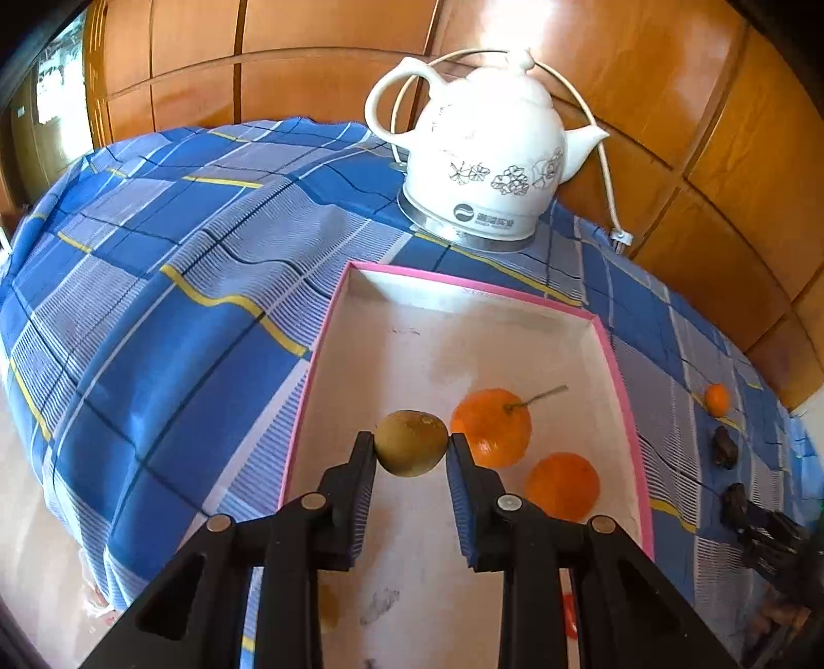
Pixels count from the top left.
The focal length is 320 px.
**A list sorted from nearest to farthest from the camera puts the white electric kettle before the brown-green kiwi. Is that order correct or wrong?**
wrong

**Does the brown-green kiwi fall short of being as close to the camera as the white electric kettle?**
no

